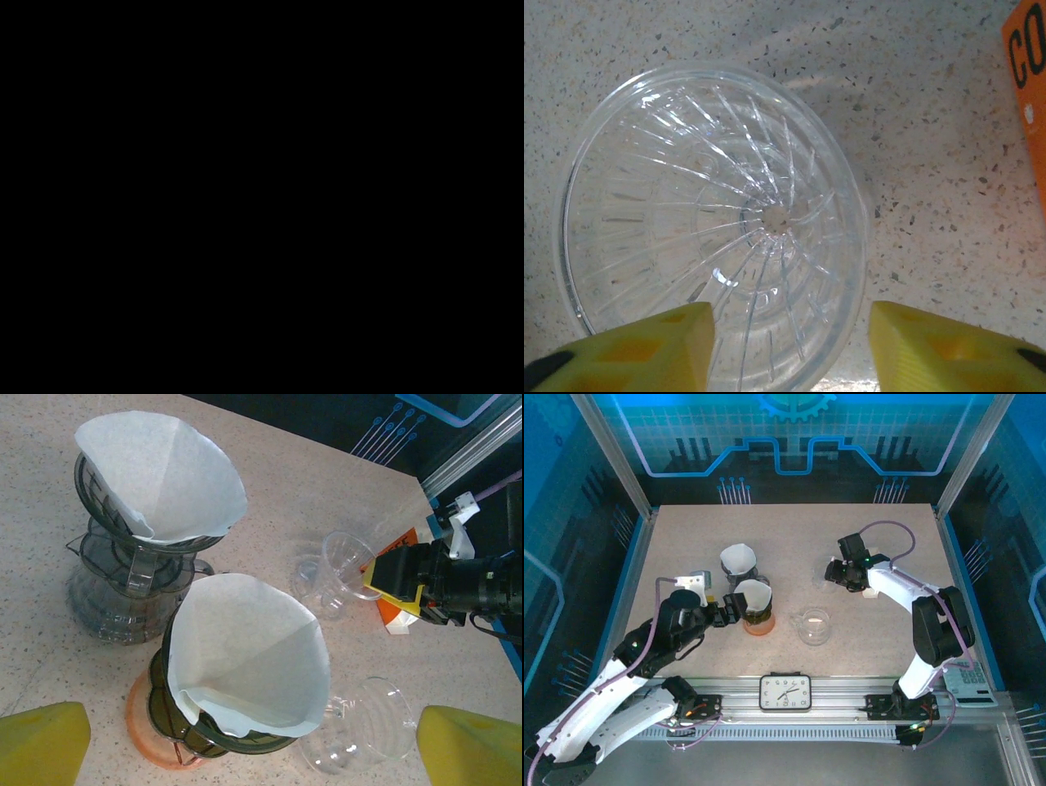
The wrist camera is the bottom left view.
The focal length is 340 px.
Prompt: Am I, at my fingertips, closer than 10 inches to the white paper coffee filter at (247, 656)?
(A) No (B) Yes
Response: (B) Yes

